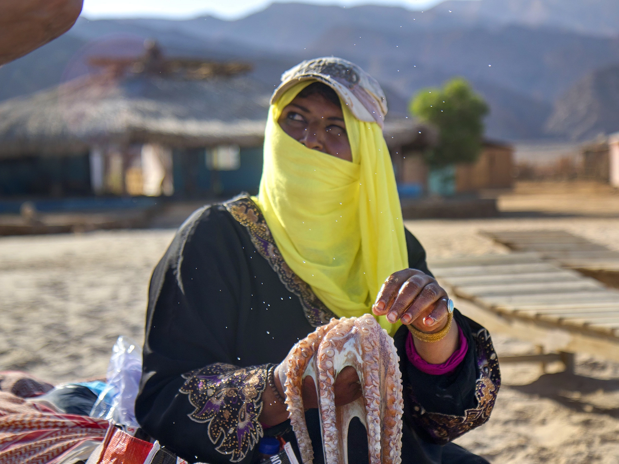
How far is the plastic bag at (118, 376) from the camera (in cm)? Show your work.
Edges: (137, 344), (114, 423)
True size ≈ 23.5 cm
Apparent size = √((137 - 114)² + (423 - 344)²) = 82 px
Focal length ≈ 560 px
Depth = focal length × true size / apparent size = 560 × 23.5 / 82 = 160.5 cm
